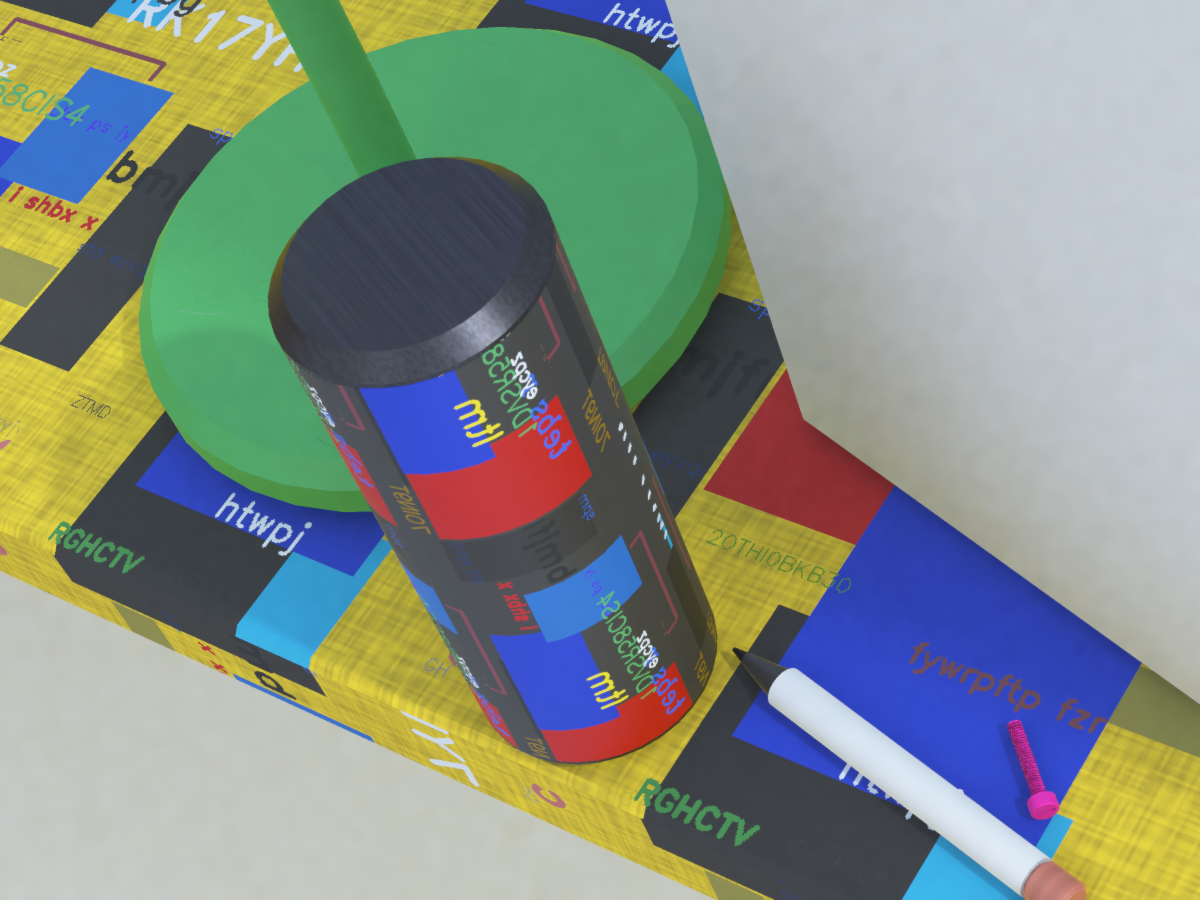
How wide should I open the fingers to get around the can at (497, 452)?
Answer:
approximately 2.0 inches
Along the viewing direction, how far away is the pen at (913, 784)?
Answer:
approximately 20.4 inches
